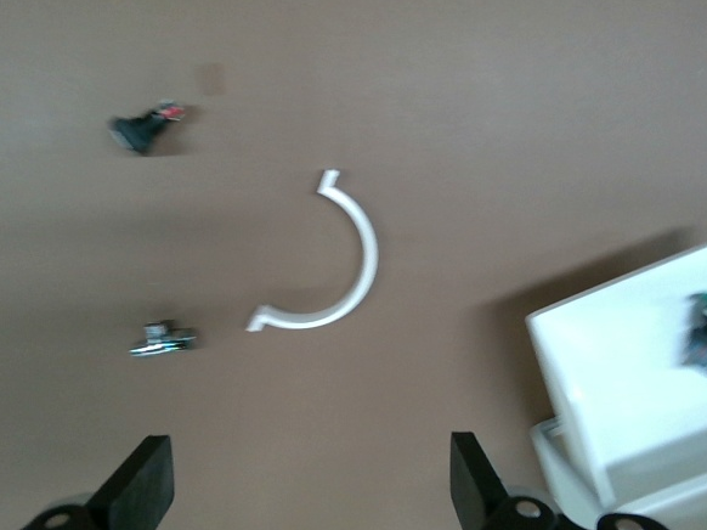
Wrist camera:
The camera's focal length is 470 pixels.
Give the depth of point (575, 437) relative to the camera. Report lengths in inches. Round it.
About 19 inches.
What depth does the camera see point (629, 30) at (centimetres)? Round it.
Its depth is about 49 centimetres.
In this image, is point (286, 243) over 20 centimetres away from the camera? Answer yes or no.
Yes
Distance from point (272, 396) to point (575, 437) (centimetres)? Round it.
Close to 33 centimetres.
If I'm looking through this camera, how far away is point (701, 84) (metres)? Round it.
Roughly 0.50 metres.
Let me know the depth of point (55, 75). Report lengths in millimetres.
Its depth is about 452 millimetres.
